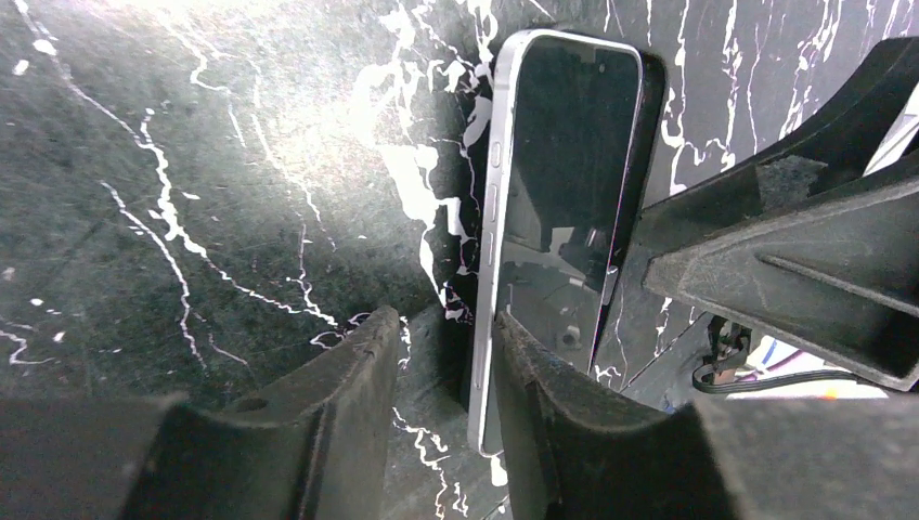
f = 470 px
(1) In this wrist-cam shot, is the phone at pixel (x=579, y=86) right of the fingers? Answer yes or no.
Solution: yes
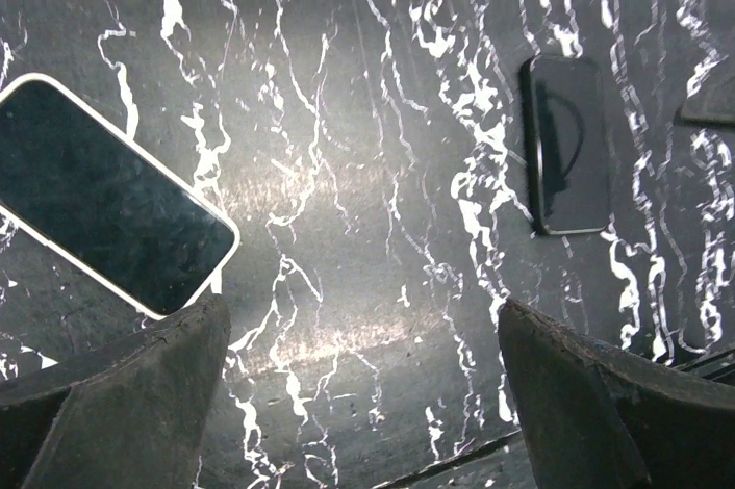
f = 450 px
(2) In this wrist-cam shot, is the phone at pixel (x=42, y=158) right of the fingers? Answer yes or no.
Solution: no
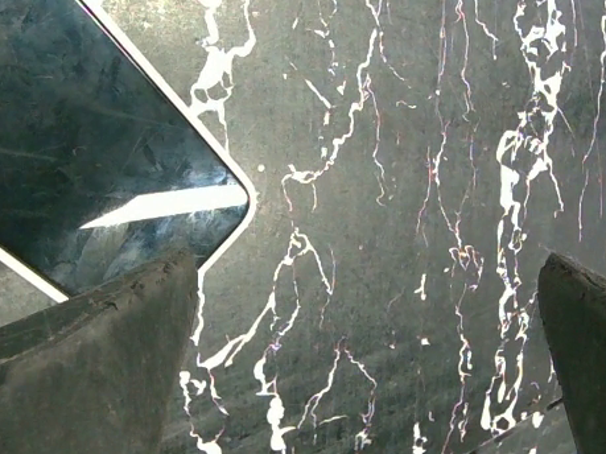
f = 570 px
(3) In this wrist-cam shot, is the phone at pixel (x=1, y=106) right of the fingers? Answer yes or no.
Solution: no
